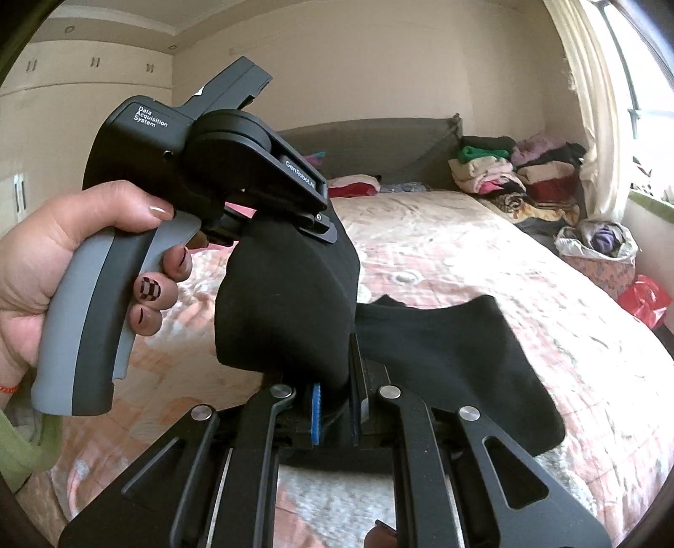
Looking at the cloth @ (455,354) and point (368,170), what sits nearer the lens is the cloth @ (455,354).
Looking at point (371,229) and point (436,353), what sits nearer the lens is point (436,353).
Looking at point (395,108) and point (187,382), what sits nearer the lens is point (187,382).
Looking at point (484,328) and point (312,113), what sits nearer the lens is point (484,328).
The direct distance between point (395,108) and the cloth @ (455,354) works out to 222 centimeters.
